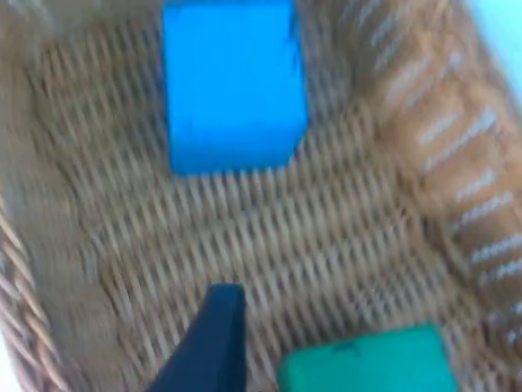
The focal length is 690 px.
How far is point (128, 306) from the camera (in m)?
0.271
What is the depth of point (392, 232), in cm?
29.3
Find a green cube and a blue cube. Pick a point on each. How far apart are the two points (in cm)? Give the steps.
Green cube: pixel (364, 367), depth ≈ 22.5 cm
Blue cube: pixel (234, 81), depth ≈ 24.9 cm
Offset in the image plane ≈ 10.4 cm
Depth offset = 24.9 − 22.5 = 2.4 cm
Straight-line distance = √(offset in the image plane² + depth offset²) = √(10.4² + 2.4²) = 10.7 cm
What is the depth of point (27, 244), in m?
0.229
